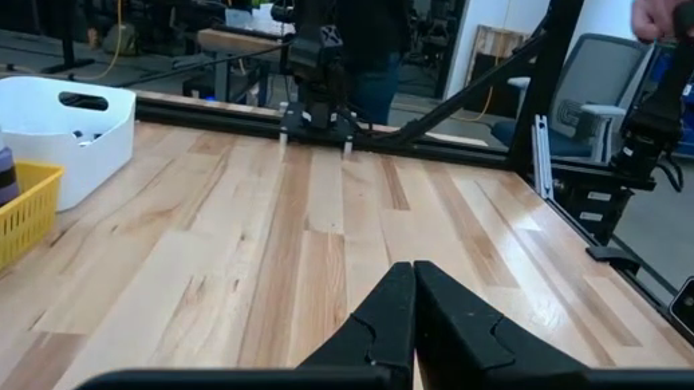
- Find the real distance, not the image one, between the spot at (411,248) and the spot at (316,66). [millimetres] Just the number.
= 343
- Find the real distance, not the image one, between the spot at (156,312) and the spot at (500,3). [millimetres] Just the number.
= 4831
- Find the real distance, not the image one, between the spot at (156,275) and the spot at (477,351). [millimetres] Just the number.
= 359
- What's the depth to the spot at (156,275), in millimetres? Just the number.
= 370
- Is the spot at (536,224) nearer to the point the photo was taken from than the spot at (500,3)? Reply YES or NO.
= YES
